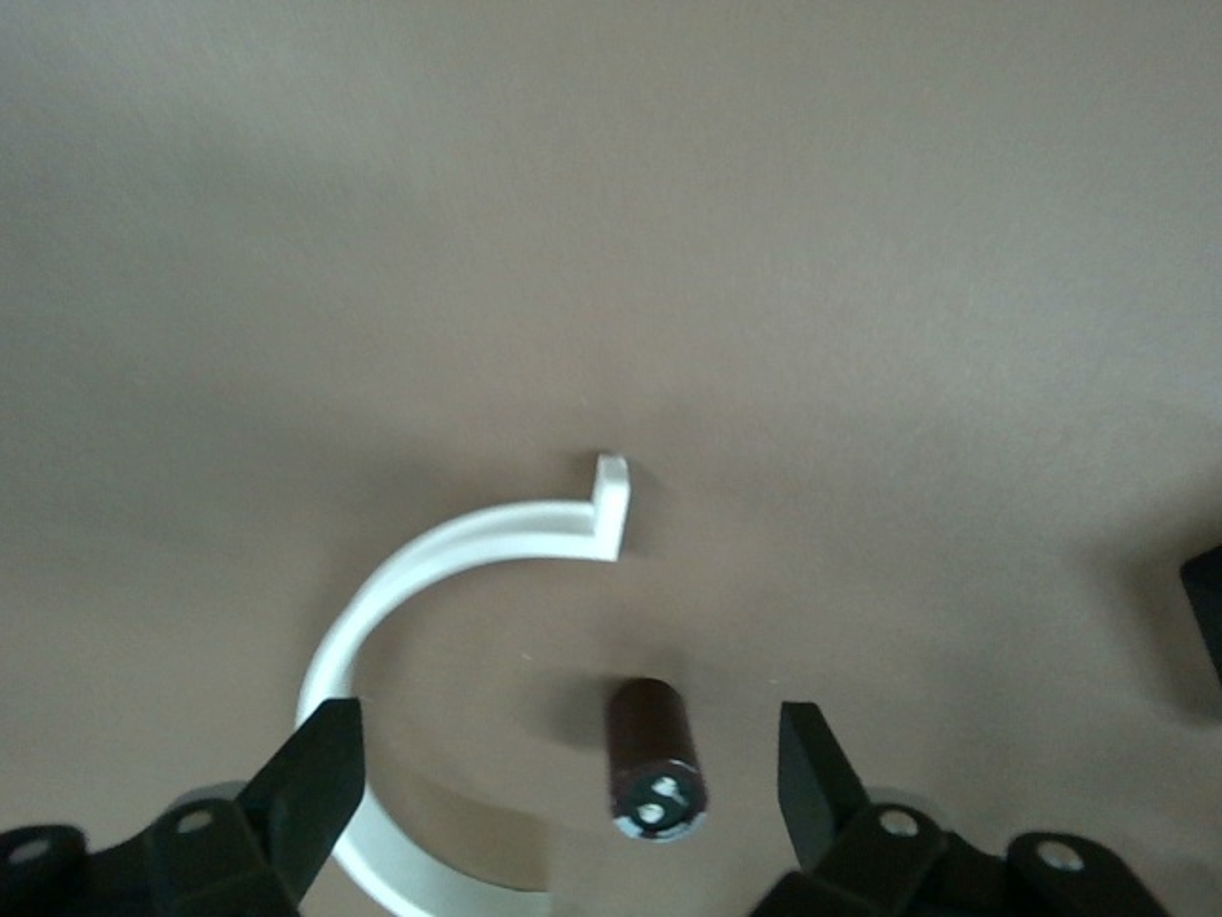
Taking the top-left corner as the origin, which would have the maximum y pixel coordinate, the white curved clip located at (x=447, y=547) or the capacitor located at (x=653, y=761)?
the capacitor
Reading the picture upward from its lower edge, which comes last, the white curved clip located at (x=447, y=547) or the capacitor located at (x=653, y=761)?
the white curved clip
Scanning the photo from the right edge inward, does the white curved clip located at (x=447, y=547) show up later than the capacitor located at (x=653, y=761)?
yes
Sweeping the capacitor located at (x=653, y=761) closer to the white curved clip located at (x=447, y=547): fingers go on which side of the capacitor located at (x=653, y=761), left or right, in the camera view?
right
